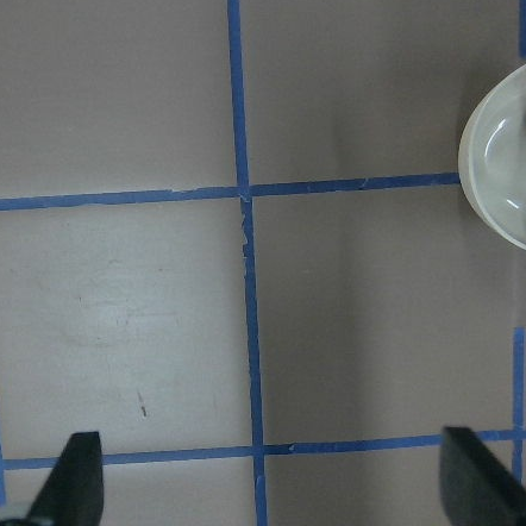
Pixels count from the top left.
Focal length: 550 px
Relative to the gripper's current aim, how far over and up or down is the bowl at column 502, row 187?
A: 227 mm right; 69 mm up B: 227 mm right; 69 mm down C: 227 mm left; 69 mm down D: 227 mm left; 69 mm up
A
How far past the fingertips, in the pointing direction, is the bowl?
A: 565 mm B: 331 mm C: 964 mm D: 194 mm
B
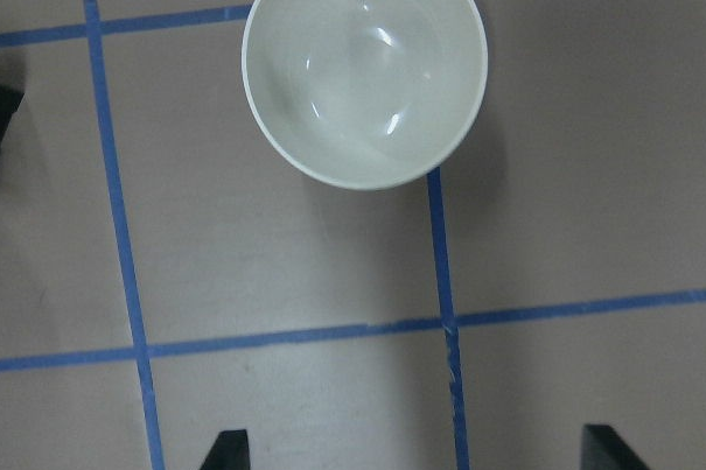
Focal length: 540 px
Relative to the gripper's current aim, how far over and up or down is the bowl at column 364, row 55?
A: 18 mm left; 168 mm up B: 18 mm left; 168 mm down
A
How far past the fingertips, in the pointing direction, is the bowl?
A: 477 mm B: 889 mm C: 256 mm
C
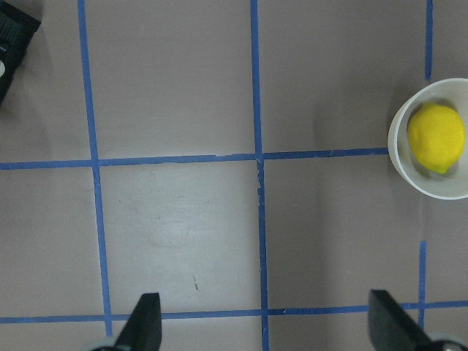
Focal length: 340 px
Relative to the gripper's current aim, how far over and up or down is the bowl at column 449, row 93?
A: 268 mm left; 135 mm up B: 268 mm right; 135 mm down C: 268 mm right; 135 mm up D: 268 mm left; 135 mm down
C
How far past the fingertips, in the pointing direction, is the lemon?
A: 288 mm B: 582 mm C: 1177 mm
A
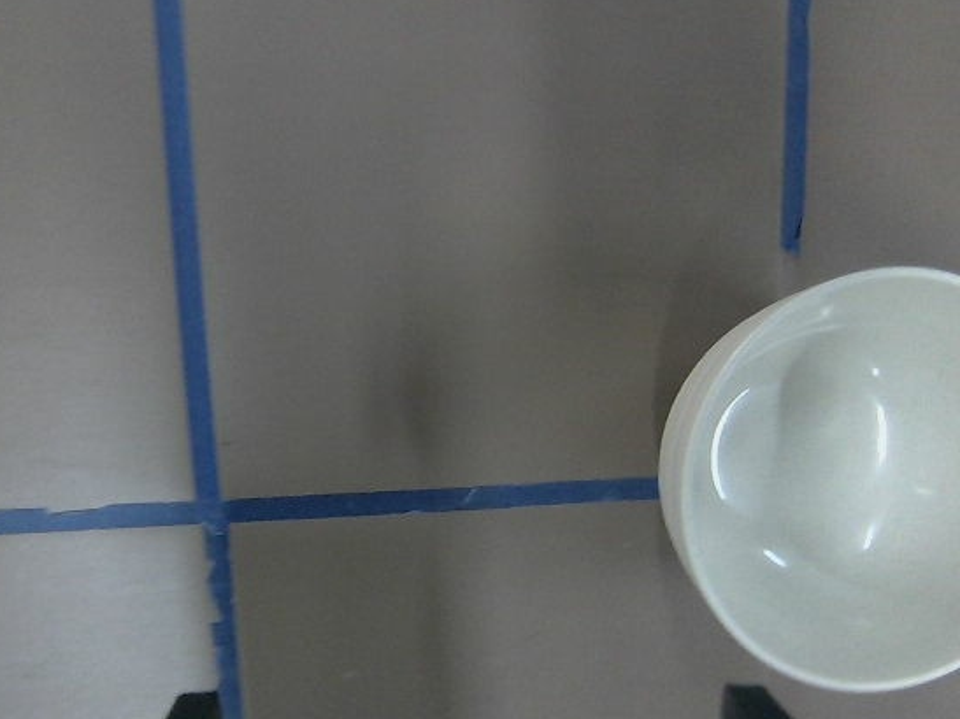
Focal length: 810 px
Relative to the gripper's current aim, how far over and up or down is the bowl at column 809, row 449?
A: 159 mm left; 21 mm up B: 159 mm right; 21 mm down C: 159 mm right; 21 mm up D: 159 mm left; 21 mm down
C
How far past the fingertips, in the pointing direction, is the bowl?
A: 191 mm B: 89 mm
A
